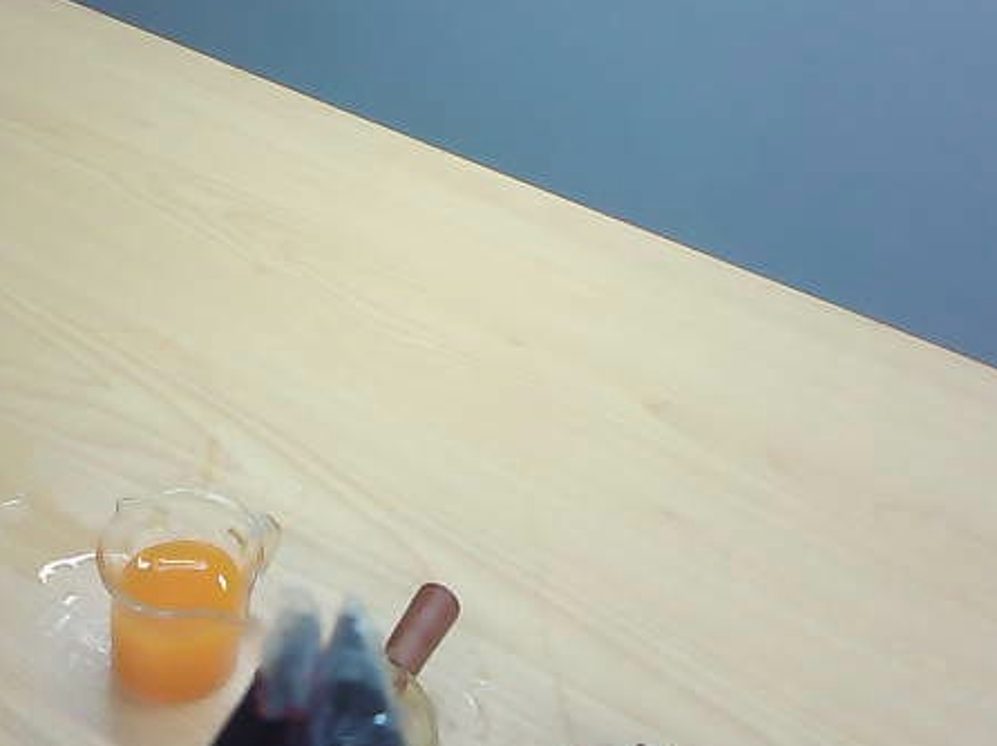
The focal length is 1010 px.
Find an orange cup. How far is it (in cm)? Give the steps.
Location: (182, 597)
Opposite edges: (96, 565), (247, 620)
Apparent size = √((247 − 96)² + (620 − 565)²) = 161 px
True size ≈ 6.4 cm
Depth = focal length × true size / apparent size = 1010 × 6.4 / 161 = 40.1 cm
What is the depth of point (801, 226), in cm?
132.1
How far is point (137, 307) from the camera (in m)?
0.585
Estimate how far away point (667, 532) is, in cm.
51.2
